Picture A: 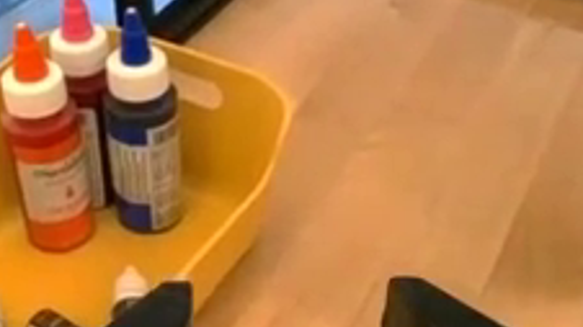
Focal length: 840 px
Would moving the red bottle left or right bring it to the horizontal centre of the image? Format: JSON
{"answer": "right"}
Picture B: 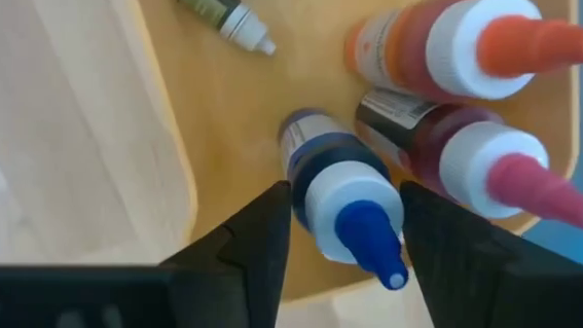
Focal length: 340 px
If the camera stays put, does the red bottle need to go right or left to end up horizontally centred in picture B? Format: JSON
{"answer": "left"}
